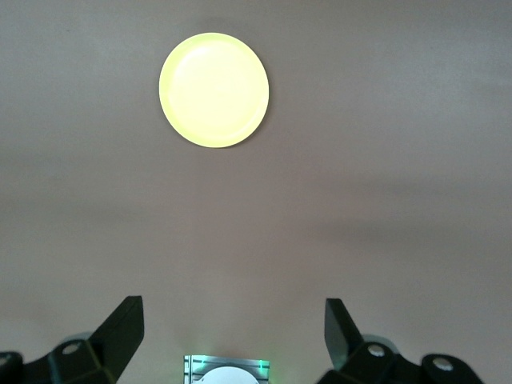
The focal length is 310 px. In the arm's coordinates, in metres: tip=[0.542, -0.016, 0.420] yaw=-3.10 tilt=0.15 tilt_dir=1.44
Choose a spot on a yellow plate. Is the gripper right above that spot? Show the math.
Yellow plate: at (214, 82)
Going straight down, the gripper lands at: (255, 166)
Offset right in the image ≈ -0.069 m
Offset up in the image ≈ 0.148 m
Image right, in the arm's axes = (cos(yaw), sin(yaw)) = (cos(-3.10), sin(-3.10)) = (-0.999, -0.042)
Image up, in the arm's axes = (-sin(yaw), cos(yaw)) = (0.042, -0.999)
Move = offset right × image right + offset up × image up = -0.069 × (-0.999, -0.042) + 0.148 × (0.042, -0.999) = (0.075, -0.145) m
New position = tip + move = (0.542, -0.016) + (0.075, -0.145) = (0.617, -0.161) m
Distance to move = √(0.075² + (-0.145)²) = 0.163 m
Lined up (within 0.02 m)? 0.163 ≥ 0.02, so no
